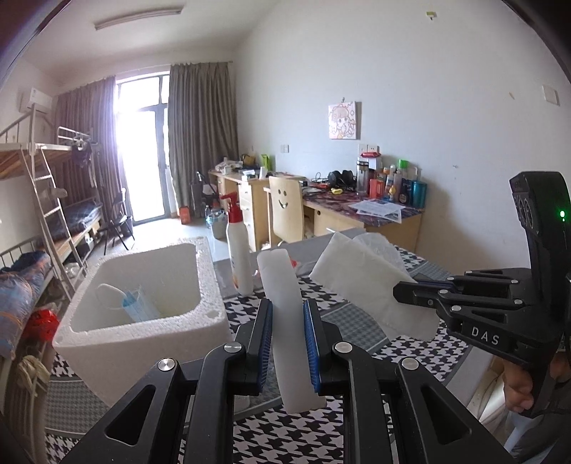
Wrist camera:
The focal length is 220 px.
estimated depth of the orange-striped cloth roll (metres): Can't see any orange-striped cloth roll
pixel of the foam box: <143, 325>
